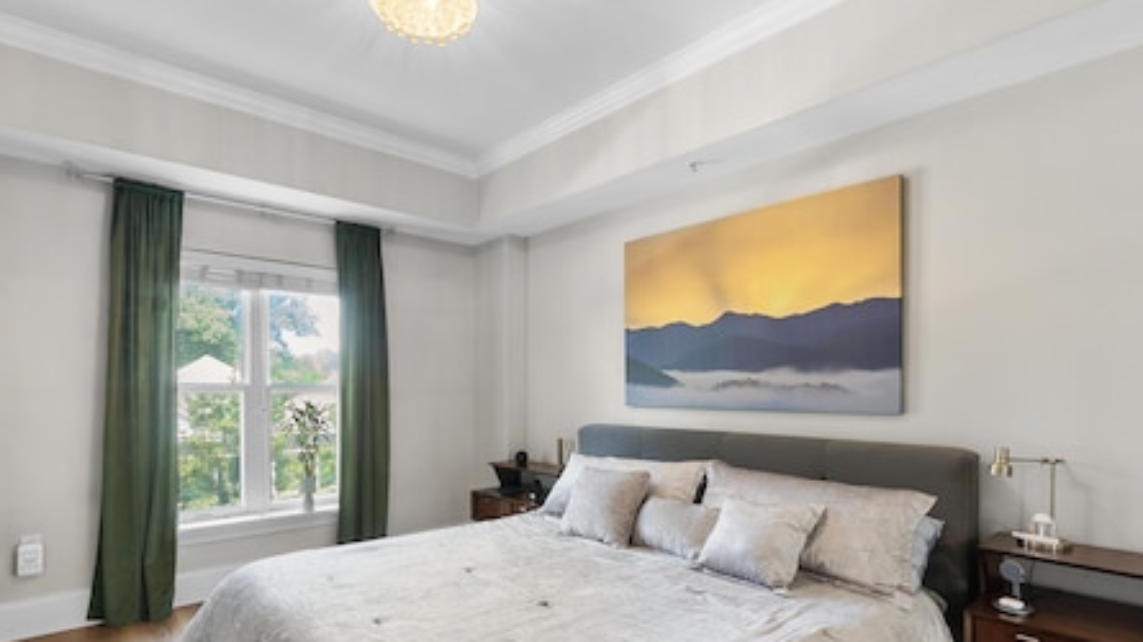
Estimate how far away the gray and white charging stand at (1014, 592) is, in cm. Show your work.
Opposite edges: (1013, 558), (1013, 618)
Physical span: about 20.2 cm
Span in pixels = 618 - 558 = 60 px
Focal length: about 610 px
Depth = focal length * physical span / span in pixels = 610 * 20.2 / 60 = 205.4 cm
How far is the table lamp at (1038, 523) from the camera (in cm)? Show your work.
Opposite edges: (1030, 455), (1030, 551)
Physical span: about 33.6 cm
Span in pixels = 551 - 455 = 96 px
Depth = focal length * physical span / span in pixels = 610 * 33.6 / 96 = 213.5 cm
